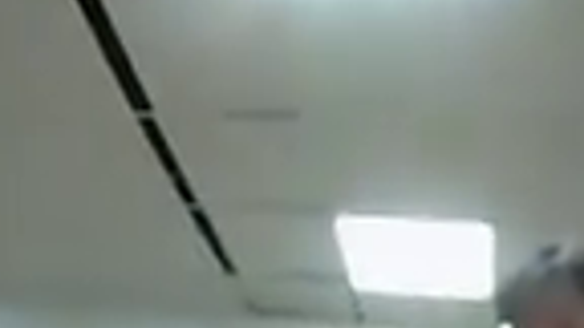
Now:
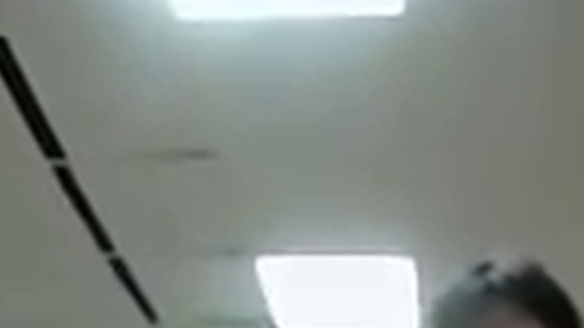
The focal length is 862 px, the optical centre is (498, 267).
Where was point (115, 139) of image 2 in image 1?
[201, 96]
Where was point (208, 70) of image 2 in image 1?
[296, 34]
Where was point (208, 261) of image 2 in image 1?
[288, 217]
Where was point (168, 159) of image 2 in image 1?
[252, 118]
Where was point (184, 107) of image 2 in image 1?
[271, 68]
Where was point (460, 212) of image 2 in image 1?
[537, 186]
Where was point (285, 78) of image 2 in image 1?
[372, 45]
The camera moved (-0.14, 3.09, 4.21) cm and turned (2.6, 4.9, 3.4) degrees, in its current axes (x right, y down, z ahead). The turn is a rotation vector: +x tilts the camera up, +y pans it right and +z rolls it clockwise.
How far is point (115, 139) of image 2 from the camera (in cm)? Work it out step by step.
Same point in image 1: (201, 96)
Lens distortion: too large to triangulate
Depth ≈ 246.6 cm
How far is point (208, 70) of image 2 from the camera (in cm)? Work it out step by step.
Same point in image 1: (296, 34)
Lens distortion: too large to triangulate
Depth ≈ 224.2 cm
